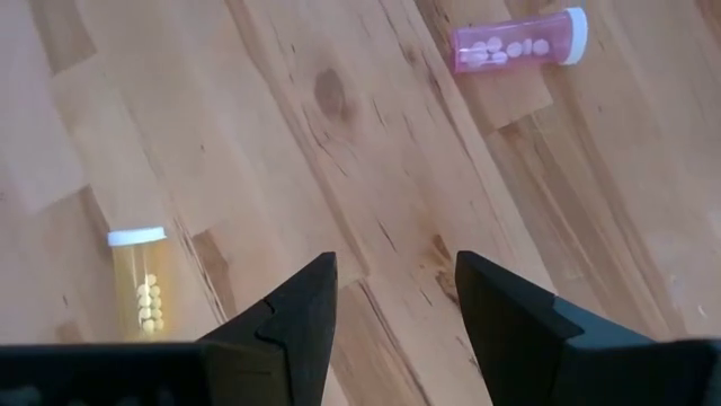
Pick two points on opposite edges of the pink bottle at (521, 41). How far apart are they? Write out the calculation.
Real size ≈ 6.3 cm
Edge pixels: (455, 50), (587, 34)
Apparent size = √((587 − 455)² + (50 − 34)²) = 133 px
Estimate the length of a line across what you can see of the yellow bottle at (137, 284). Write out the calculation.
Real size ≈ 3.0 cm
Edge pixels: (116, 287), (169, 281)
Apparent size = √((169 − 116)² + (287 − 281)²) = 53 px
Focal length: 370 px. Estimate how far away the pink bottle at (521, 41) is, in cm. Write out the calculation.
Distance from the camera = focal length × real size / apparent size = 370 × 6.3 / 133 = 17.5 cm
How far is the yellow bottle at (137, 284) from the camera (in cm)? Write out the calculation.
Distance from the camera = focal length × real size / apparent size = 370 × 3.0 / 53 = 20.9 cm
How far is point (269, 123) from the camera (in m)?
0.21
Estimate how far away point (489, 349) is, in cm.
8.4
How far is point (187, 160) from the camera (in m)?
0.21
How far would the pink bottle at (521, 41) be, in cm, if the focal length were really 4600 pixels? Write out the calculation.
Distance from the camera = focal length × real size / apparent size = 4600 × 6.3 / 133 = 217.9 cm
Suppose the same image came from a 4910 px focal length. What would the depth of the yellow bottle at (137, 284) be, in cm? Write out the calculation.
Distance from the camera = focal length × real size / apparent size = 4910 × 3.0 / 53 = 277.9 cm
